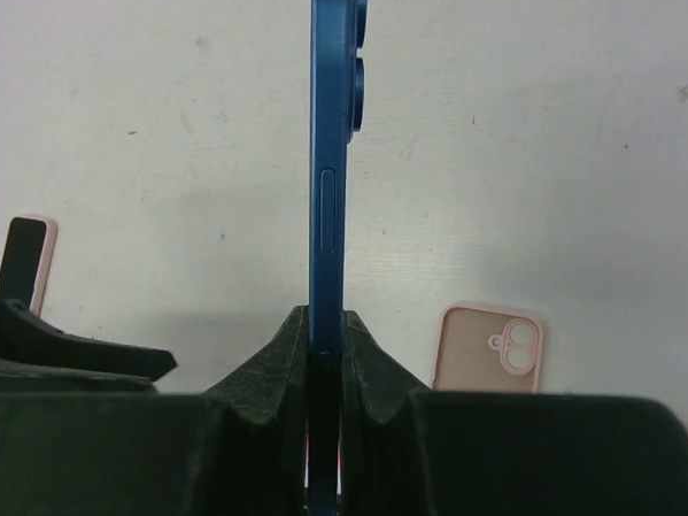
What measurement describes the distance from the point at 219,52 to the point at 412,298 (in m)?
0.326

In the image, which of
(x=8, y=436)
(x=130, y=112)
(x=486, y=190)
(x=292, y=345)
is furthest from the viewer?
(x=130, y=112)

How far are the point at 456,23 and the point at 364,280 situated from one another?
23.0cm

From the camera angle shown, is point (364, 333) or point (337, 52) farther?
point (364, 333)

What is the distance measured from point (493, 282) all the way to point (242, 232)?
0.232m

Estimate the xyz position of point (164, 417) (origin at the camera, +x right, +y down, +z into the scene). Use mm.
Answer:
(-13, 12, 32)

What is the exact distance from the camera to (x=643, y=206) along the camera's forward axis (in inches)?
12.51

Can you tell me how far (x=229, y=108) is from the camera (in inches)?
17.96

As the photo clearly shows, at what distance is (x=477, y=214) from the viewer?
0.357 meters

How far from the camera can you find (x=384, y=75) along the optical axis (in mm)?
400

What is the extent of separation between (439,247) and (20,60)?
0.614 meters

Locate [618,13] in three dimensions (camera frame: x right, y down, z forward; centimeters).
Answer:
(20.4, -18.2, 33.8)

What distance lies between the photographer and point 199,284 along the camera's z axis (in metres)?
0.443

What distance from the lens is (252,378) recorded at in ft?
0.279

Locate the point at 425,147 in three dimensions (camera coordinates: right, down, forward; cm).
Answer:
(6.8, -9.2, 37.9)

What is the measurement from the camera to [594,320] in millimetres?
320

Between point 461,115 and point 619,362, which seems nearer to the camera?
point 619,362

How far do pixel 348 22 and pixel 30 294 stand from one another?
582mm

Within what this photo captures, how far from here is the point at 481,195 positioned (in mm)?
358

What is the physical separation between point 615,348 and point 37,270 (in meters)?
0.591

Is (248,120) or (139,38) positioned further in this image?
(139,38)

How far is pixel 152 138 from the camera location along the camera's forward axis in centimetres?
48.9

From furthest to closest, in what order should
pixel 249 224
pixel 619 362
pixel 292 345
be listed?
1. pixel 249 224
2. pixel 619 362
3. pixel 292 345
